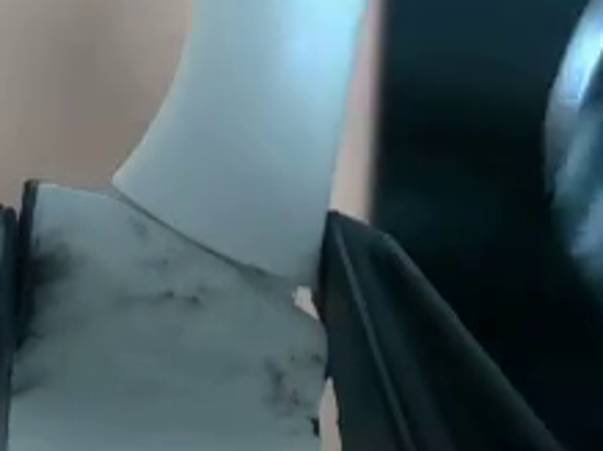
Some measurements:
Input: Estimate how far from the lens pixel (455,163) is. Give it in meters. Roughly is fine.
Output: 0.37
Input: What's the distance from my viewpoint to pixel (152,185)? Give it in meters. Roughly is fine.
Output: 0.13
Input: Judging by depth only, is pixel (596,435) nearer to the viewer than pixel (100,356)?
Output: No.
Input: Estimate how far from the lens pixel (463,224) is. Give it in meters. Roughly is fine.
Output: 0.36
